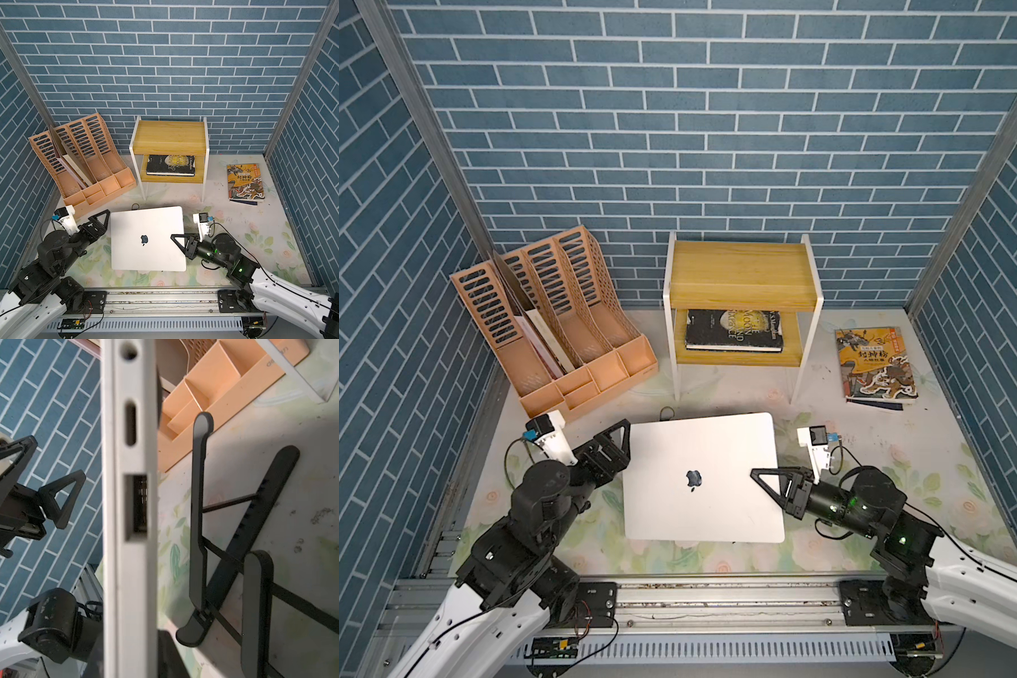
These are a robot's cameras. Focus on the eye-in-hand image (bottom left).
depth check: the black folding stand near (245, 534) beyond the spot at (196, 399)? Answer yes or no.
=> No.
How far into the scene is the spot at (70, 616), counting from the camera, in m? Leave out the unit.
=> 0.391
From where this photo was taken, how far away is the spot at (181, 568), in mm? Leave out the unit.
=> 405
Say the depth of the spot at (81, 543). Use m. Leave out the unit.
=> 0.716
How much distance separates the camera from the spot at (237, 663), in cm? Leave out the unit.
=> 27.8
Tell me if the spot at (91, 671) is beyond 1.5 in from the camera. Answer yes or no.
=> Yes.
